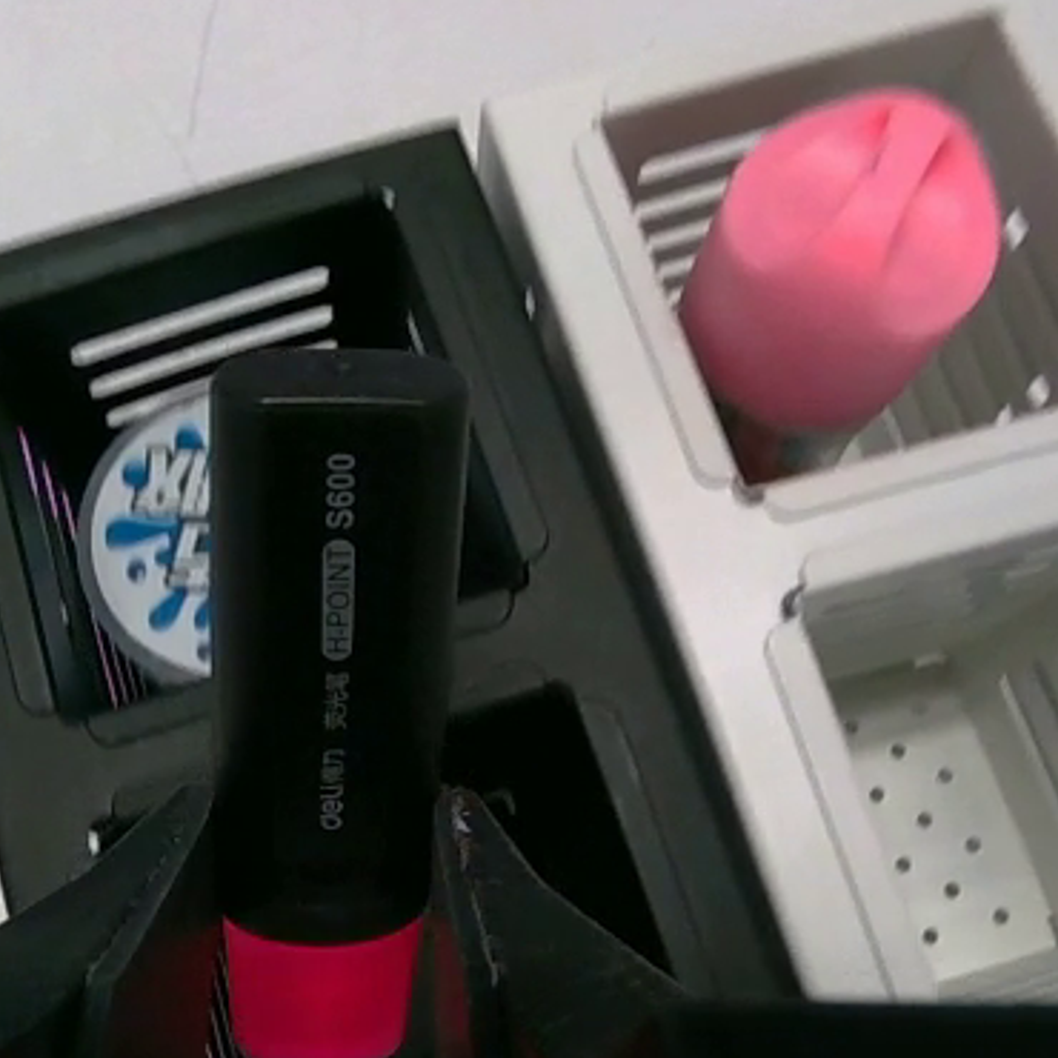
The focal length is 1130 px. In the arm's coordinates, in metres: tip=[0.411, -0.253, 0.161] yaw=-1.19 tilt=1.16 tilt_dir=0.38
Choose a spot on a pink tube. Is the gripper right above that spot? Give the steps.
Pink tube: at (842, 267)
Where the gripper would land: (327, 814)
Gap right in the image: about 0.073 m
Gap up in the image: about 0.076 m
Image right, in the arm's axes = (cos(yaw), sin(yaw)) = (cos(-1.19), sin(-1.19)) = (0.372, -0.928)
Image up, in the arm's axes = (-sin(yaw), cos(yaw)) = (0.928, 0.372)
Move = gap right * image right + gap up * image up = 0.073 * (0.372, -0.928) + 0.076 * (0.928, 0.372) = (0.098, -0.039) m
New position = tip + move = (0.411, -0.253) + (0.098, -0.039) = (0.509, -0.292) m
Distance to move = sqrt(0.098^2 + (-0.039)^2) = 0.105 m
Lined up (within 0.02 m)? 0.105 >= 0.02, so no
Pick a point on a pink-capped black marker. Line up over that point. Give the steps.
Pink-capped black marker: at (318, 736)
Where the gripper would land: (327, 814)
Gap right in the image: about 0.001 m
Gap up in the image: about 0.004 m
Image right, in the arm's axes = (cos(yaw), sin(yaw)) = (cos(-1.19), sin(-1.19)) = (0.372, -0.928)
Image up, in the arm's axes = (-sin(yaw), cos(yaw)) = (0.928, 0.372)
Move = gap right * image right + gap up * image up = 0.001 * (0.372, -0.928) + 0.004 * (0.928, 0.372) = (0.004, 0.001) m
New position = tip + move = (0.411, -0.253) + (0.004, 0.001) = (0.415, -0.252) m
Distance to move = sqrt(0.004^2 + 0.001^2) = 0.004 m
Lined up before the move (within 0.02 m)? 0.004 < 0.02, so yes
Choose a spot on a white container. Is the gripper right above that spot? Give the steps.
White container: at (733, 607)
Where the gripper would land: (327, 814)
Gap right in the image: about 0.061 m
Gap up in the image: about 0.035 m
Image right, in the arm's axes = (cos(yaw), sin(yaw)) = (cos(-1.19), sin(-1.19)) = (0.372, -0.928)
Image up, in the arm's axes = (-sin(yaw), cos(yaw)) = (0.928, 0.372)
Move = gap right * image right + gap up * image up = 0.061 * (0.372, -0.928) + 0.035 * (0.928, 0.372) = (0.055, -0.044) m
New position = tip + move = (0.411, -0.253) + (0.055, -0.044) = (0.466, -0.297) m
Distance to move = sqrt(0.055^2 + (-0.044)^2) = 0.070 m
Lined up (within 0.02 m)? 0.070 >= 0.02, so no
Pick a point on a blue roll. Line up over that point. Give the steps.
Blue roll: at (138, 541)
Where the gripper would land: (327, 814)
Gap right in the image: about -0.039 m
Gap up in the image: about 0.061 m
Image right, in the arm's axes = (cos(yaw), sin(yaw)) = (cos(-1.19), sin(-1.19)) = (0.372, -0.928)
Image up, in the arm's axes = (-sin(yaw), cos(yaw)) = (0.928, 0.372)
Move = gap right * image right + gap up * image up = -0.039 * (0.372, -0.928) + 0.061 * (0.928, 0.372) = (0.042, 0.059) m
New position = tip + move = (0.411, -0.253) + (0.042, 0.059) = (0.453, -0.194) m
Distance to move = sqrt(0.042^2 + 0.059^2) = 0.072 m
Lined up before the move (within 0.02 m)? 0.072 >= 0.02, so no
